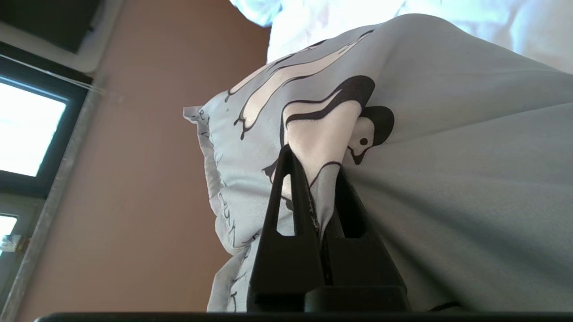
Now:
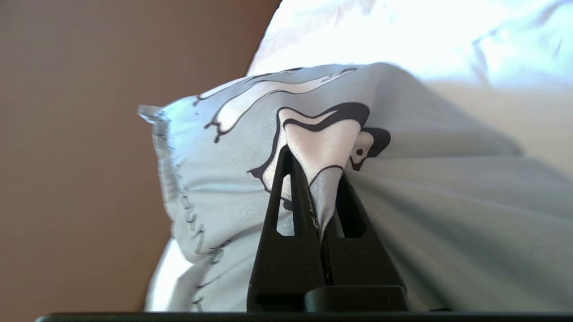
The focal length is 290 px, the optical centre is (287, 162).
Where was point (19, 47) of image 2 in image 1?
[112, 149]
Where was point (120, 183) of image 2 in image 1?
[206, 222]
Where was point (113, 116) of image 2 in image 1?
[184, 174]
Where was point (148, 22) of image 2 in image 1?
[184, 95]
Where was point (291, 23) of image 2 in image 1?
[280, 51]
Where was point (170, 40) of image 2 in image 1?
[203, 101]
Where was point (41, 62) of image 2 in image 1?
[128, 154]
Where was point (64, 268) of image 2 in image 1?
[191, 298]
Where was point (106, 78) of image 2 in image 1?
[170, 148]
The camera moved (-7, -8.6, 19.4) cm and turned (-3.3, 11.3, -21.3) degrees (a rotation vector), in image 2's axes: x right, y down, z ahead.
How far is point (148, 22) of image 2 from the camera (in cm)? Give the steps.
Match in image 1: (184, 95)
Lens distortion: small
With the camera's turn undone = (184, 95) rotated by (3.3, -11.3, 21.3) degrees = (152, 23)
Shift in x = 152 - 148 = 4 px, too small to triangulate
Estimated depth: about 132.9 cm
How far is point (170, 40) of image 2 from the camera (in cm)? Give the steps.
Match in image 1: (203, 101)
Lens distortion: small
With the camera's turn undone = (203, 101) rotated by (3.3, -11.3, 21.3) degrees = (171, 38)
Shift in y = 38 - 40 = -2 px, too small to triangulate
Estimated depth: about 141.5 cm
